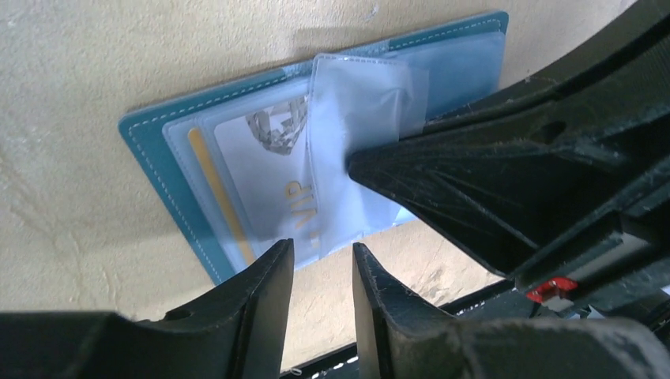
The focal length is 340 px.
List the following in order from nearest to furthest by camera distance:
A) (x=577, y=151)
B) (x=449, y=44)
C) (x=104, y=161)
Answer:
1. (x=577, y=151)
2. (x=104, y=161)
3. (x=449, y=44)

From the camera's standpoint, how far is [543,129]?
9.8 cm

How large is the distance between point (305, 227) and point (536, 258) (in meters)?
0.098

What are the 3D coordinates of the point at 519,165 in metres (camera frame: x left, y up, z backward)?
(-0.059, 0.009, -0.112)

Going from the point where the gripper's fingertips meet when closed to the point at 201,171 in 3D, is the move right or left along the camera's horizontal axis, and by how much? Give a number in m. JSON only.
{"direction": "left", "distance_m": 0.046}

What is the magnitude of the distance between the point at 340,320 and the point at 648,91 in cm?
21.5

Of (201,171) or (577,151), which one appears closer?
(577,151)

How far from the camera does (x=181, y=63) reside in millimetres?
111

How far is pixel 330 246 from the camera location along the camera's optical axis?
0.586 ft

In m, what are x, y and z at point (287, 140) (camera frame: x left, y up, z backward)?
(0.021, 0.021, -0.136)

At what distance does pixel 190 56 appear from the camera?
0.362ft

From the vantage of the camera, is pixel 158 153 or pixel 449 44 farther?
pixel 449 44

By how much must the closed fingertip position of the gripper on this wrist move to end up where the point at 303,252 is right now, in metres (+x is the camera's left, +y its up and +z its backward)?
(0.011, -0.006, -0.025)

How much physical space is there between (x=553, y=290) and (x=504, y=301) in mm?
256

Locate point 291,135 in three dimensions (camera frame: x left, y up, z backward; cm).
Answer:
(1.9, 2.3, -13.6)

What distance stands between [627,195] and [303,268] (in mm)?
150

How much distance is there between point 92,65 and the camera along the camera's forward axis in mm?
101

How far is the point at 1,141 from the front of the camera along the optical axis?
10.3 cm

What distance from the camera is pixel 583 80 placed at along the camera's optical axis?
0.332 feet

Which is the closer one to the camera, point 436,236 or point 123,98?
point 123,98

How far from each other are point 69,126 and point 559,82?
0.156 metres

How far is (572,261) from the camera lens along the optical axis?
107 mm

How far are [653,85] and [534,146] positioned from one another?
0.028m

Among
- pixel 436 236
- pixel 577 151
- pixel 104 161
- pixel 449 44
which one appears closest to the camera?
pixel 577 151

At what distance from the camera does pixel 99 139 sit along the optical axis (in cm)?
11.3

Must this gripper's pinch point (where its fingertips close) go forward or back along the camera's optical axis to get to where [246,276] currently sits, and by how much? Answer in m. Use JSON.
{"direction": "back", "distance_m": 0.049}

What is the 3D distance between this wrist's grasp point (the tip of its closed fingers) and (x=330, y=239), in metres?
0.027
